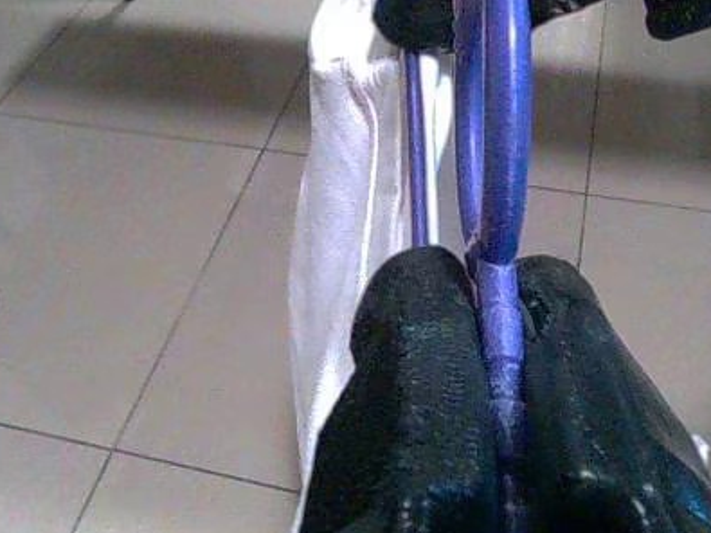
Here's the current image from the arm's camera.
What's the depth of the spot at pixel <193, 420> in this frame, in centimetres? about 94.1 centimeters
Estimate how far from the lens the spot at pixel <463, 328> is. (in centimetres) about 7.2 centimeters
Compute the norm of the vector from the spot at pixel <609, 213> to the spot at pixel <346, 418>. (in centimetres) about 109.1 centimeters
How much is the distance from the spot at pixel <463, 328> to the spot at pixel <17, 274>, in centimetres? about 113.5 centimeters
does the camera sit more than 10 centimeters from the spot at pixel <407, 280>
Write 1 for yes and 0 for no. 0
Can you tell how much farther the camera is from the spot at pixel <609, 213> than from the spot at pixel <346, 418>, in centimetres? about 101.6 centimeters
The spot at pixel <389, 301> is how far from the spot at pixel <193, 420>, in centimetres? about 90.8 centimeters
